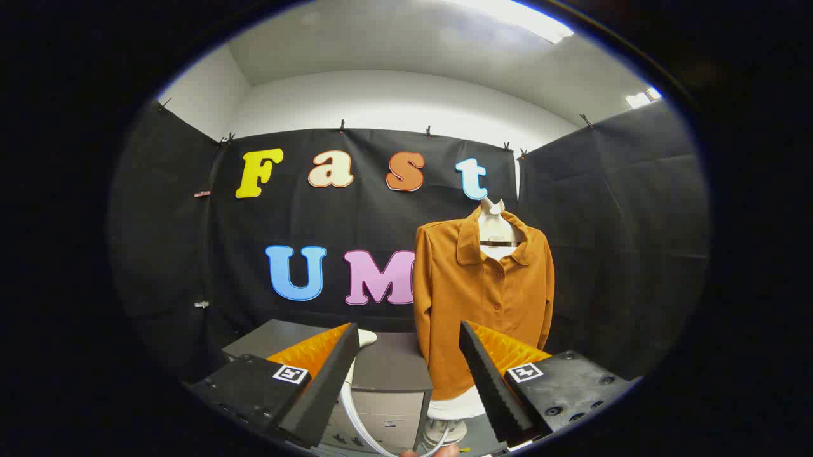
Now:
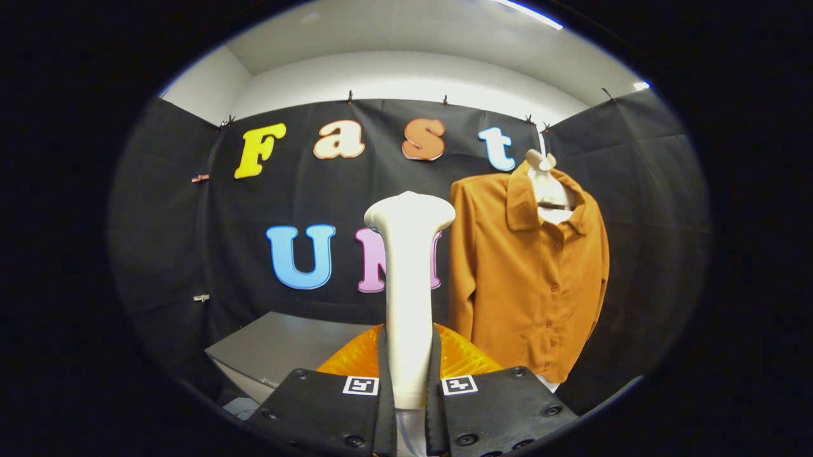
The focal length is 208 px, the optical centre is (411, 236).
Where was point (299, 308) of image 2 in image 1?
[293, 316]
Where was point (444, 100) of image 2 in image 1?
[427, 131]
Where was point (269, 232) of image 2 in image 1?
[268, 250]
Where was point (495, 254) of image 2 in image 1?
[446, 281]
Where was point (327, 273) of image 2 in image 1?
[319, 287]
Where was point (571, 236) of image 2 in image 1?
[513, 267]
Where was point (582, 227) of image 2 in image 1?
[524, 260]
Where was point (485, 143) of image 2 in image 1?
[461, 174]
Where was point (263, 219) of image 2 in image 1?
[262, 239]
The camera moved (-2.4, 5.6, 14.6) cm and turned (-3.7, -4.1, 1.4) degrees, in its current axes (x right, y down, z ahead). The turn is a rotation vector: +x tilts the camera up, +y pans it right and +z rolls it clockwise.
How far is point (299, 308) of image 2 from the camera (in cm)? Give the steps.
In image 1: (293, 316)
Lens distortion: too large to triangulate
Depth by eye: about 75.3 cm
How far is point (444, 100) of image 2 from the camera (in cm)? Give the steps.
In image 1: (427, 131)
Lens distortion: too large to triangulate
Depth by eye: about 87.5 cm
